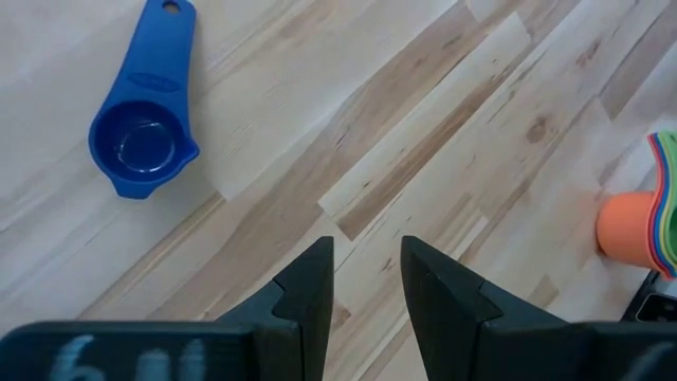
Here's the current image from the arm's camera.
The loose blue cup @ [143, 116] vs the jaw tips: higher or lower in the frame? Higher.
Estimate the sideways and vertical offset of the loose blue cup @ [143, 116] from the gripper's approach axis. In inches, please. 5.3 inches to the left, then 1.1 inches up.
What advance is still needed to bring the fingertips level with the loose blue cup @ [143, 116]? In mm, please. About 120 millimeters.
